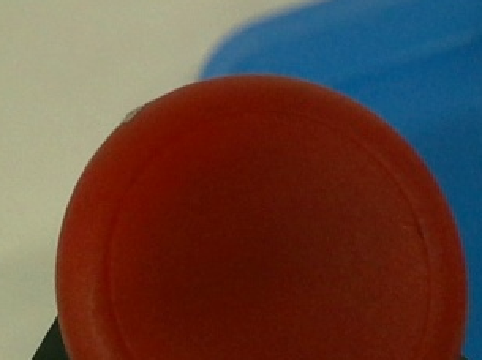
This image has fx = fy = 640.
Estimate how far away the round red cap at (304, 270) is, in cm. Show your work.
Actual span ≈ 3.9 cm
Endpoints: (57, 270), (465, 270)
Apparent span = 465 - 57 = 408 px
Distance = focal length * actual span / apparent span = 640 * 3.9 / 408 = 6.1 cm
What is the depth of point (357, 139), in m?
0.061
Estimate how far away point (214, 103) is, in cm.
6.2
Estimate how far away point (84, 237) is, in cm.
6.1
